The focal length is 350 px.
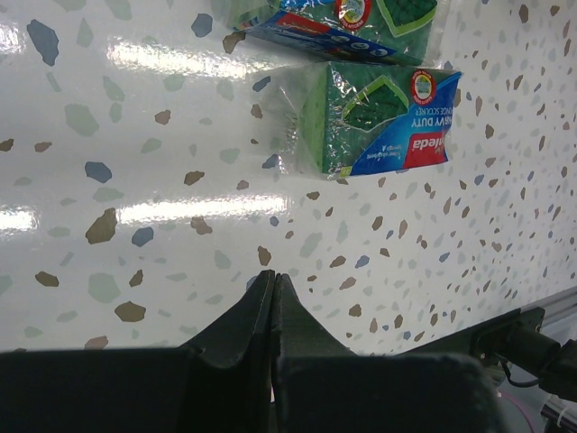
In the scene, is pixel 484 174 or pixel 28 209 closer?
pixel 28 209

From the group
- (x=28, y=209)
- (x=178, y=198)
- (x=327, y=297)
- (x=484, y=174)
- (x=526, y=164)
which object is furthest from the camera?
(x=526, y=164)

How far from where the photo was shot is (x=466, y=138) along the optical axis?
1.275 feet

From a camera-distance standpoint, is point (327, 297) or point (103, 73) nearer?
point (103, 73)

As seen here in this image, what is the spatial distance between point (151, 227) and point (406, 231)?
10.19 inches

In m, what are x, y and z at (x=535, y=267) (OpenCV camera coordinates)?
(0.395, 0.078, 0.568)

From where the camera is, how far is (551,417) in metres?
0.762

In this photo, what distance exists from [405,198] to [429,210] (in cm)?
4.6

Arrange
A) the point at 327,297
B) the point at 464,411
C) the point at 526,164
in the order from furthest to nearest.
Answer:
the point at 526,164
the point at 327,297
the point at 464,411

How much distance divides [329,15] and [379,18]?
3.6cm

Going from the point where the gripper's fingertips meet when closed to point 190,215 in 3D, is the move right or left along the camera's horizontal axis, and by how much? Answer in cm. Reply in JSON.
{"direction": "left", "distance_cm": 6.7}

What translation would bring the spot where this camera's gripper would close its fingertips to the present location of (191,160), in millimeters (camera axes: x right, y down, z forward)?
(-63, -65, 95)

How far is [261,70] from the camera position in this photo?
251mm

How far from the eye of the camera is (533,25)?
0.393 meters

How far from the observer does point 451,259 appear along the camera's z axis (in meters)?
0.438

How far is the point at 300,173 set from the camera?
292 millimetres

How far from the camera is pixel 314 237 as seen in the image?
31.7 cm

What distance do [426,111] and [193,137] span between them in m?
0.165

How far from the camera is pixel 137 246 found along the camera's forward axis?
241 millimetres

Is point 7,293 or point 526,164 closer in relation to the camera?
point 7,293

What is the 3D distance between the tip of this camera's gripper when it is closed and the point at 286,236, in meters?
0.154

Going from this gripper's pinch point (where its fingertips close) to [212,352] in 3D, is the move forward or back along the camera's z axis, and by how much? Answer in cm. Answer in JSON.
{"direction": "back", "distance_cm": 7.9}

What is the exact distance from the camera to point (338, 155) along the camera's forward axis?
0.748 ft

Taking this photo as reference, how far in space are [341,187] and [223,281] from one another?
13.1 cm

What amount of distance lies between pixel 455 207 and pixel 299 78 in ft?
0.888

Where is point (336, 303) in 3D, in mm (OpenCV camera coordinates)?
(43, 85, 355)

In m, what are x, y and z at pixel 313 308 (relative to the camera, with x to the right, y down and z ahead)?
(0.018, 0.087, 0.341)
